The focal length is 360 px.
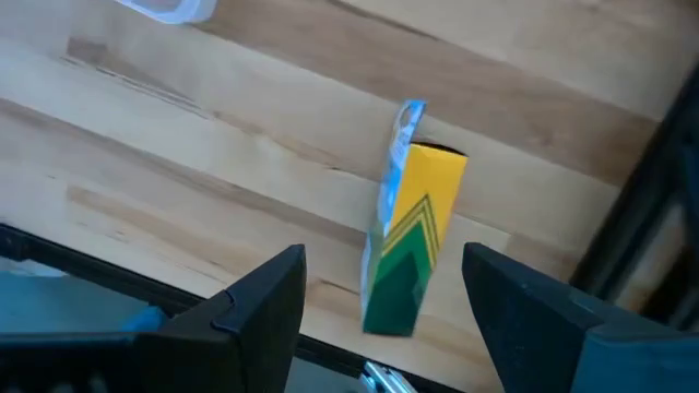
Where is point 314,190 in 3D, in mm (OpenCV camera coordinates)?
(-28, -5, 245)

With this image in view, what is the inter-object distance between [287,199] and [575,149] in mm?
194

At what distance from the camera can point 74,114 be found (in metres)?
0.24

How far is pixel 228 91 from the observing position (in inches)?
9.07

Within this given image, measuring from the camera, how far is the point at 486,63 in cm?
21.8

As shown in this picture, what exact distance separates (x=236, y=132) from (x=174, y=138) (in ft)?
0.14

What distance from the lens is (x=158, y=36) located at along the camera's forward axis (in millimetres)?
224

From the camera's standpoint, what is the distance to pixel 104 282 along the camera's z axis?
0.892 ft

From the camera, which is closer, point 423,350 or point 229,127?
point 229,127

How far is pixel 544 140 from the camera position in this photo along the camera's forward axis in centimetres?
22.9

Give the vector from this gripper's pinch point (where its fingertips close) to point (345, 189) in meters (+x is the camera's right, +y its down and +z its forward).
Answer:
(-0.017, -0.025, 0.135)

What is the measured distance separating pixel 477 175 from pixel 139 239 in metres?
0.25

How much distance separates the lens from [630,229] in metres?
0.23

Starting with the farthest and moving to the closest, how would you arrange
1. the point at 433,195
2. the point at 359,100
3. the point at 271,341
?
the point at 359,100
the point at 433,195
the point at 271,341

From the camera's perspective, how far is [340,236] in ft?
0.83

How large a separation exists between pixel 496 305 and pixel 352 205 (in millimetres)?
167

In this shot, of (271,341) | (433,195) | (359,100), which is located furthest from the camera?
(359,100)

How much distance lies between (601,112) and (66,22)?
0.35 m

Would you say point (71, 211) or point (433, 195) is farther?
point (71, 211)

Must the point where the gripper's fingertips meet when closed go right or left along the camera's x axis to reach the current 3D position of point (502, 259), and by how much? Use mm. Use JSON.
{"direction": "right", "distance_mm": 28}

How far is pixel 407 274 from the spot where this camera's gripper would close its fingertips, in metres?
0.07

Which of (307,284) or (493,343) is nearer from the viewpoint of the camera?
(493,343)

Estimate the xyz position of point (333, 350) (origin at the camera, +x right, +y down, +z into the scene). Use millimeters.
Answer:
(-17, 120, 276)

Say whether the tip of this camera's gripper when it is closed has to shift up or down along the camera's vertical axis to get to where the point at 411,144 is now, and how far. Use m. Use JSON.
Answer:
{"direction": "up", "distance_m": 0.042}

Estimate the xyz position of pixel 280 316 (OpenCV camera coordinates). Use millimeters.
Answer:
(-17, 26, 78)

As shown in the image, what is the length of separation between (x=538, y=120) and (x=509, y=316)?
0.604 feet

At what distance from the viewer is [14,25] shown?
0.23 metres
